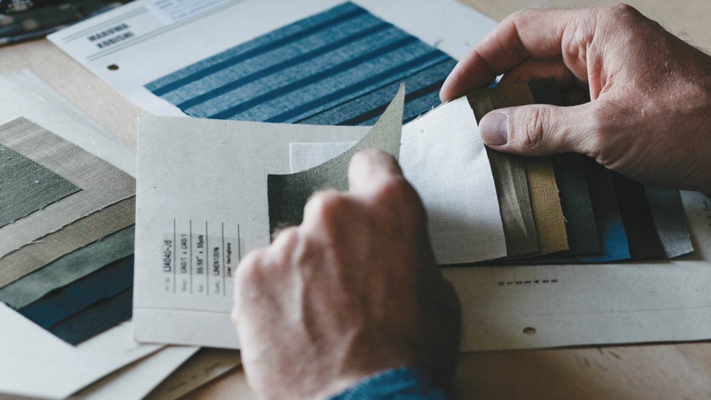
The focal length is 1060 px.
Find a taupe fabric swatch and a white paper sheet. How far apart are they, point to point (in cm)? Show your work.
Taupe fabric swatch: at (509, 172), depth ~ 57.3 cm
White paper sheet: at (197, 204), depth ~ 55.6 cm
Difference in the image plane ~ 16.8 cm
Depth difference = 57.3 - 55.6 = 1.7 cm
Distance = sqrt(difference in the image plane**2 + depth difference**2) = sqrt(16.8**2 + 1.7**2) = 16.9 cm
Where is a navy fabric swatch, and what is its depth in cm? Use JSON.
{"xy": [81, 293], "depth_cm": 52.6}
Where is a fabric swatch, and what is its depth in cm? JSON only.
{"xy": [441, 181], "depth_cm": 57.2}
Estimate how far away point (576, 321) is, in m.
0.533
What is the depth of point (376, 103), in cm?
68.8
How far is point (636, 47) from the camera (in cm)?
59.6
